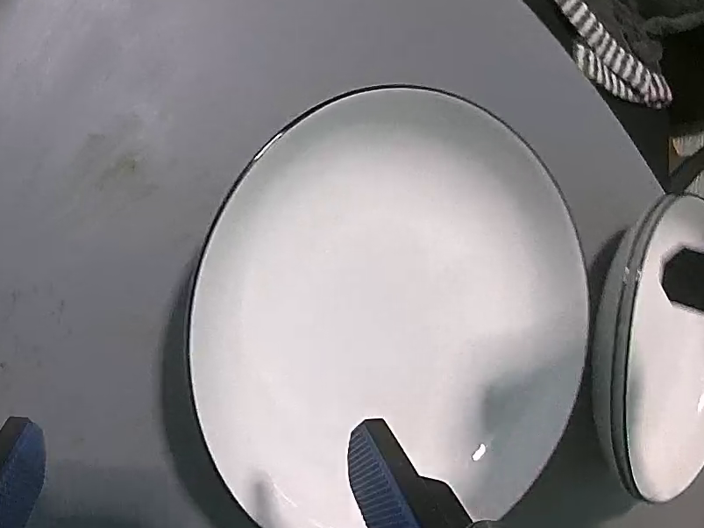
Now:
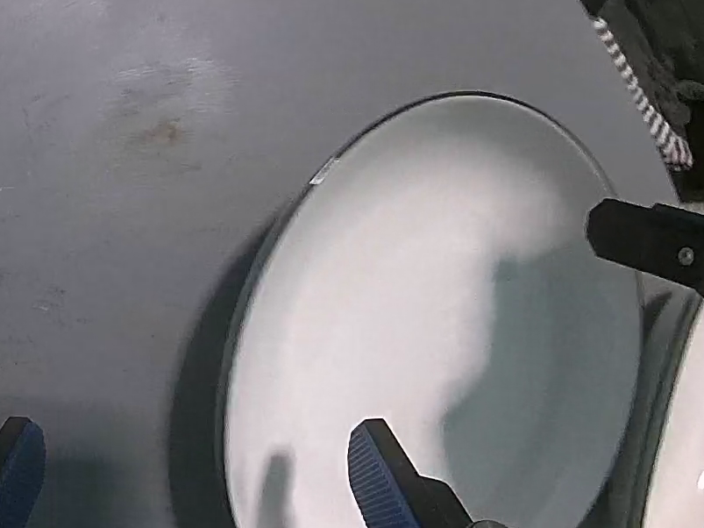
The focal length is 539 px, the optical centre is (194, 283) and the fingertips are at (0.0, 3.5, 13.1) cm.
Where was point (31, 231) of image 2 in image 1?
[33, 260]
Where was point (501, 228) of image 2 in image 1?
[434, 200]
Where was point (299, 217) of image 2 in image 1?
[225, 216]
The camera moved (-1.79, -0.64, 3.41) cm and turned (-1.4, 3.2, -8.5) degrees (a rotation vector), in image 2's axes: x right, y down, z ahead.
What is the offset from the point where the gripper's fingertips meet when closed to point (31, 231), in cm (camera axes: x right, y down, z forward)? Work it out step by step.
Same point in image 1: (33, 260)
Lens distortion: small
With the camera's turn undone = (33, 260) rotated by (1.4, -3.2, 8.5) degrees = (6, 220)
Shift in x = 6 − 31 = -25 px
Pixels from centre = 6 − 194 = -188 px
Depth = (focal length × move right − pixels from centre × move ahead) / shift = (539 × (-1.79) − (-188) × 3.41) / (-25) = (-964.81 − (-641.08)) / (-25) = -323.73 / (-25) = 12.9 cm
Right of the camera ≈ -4.1 cm
Down from the camera ≈ -1.3 cm
Offset = (right, down, depth) − fingertips = (-4.1, -1.3, 12.9) − (0.0, 3.5, 13.1) = (-4.1, -4.8, -0.2) cm
If I closed now, would that point be between the fingertips? no
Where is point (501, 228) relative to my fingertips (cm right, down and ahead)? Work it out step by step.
Same point in image 1: (434, 200)
Lens distortion: too large to triangulate
Estimated depth ≈ 15.0 cm
Right of the camera ≈ 9.7 cm
Down from the camera ≈ -1.7 cm
Offset = (right, down, depth) − fingertips = (9.7, -1.7, 15.0) − (0.0, 3.5, 13.1) = (9.7, -5.2, 1.9) cm
If I closed now, would that point be between the fingertips? no
